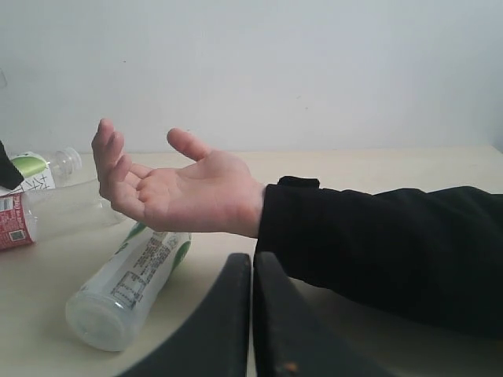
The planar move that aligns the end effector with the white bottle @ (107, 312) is 111 millimetres to the left and 134 millimetres down.
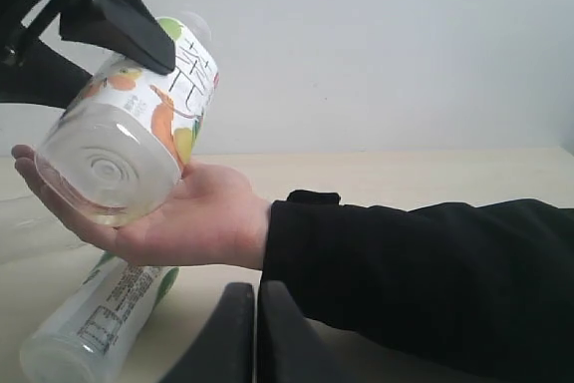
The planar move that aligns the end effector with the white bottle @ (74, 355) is 110 millimetres to the left and 132 millimetres down.
